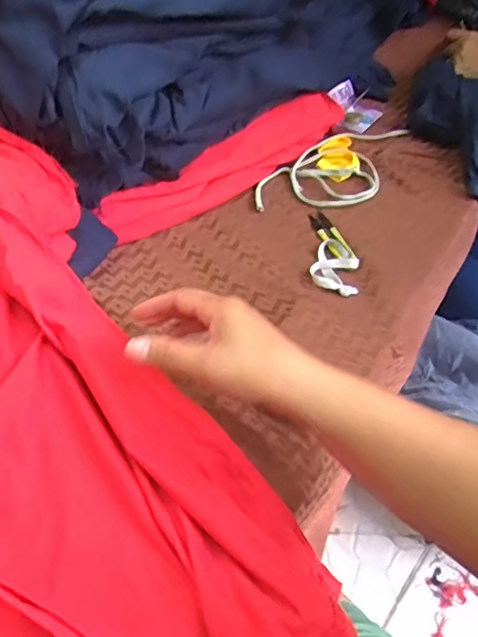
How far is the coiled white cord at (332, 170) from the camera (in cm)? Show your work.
Edges: (255, 208), (409, 132)
Actual size ≈ 22.3 cm
Size in the image = √((409 − 255)² + (208 − 132)²) = 172 px
Focal length ≈ 560 px
Depth = focal length × actual size ÷ size in the image = 560 × 22.3 ÷ 172 = 72.6 cm
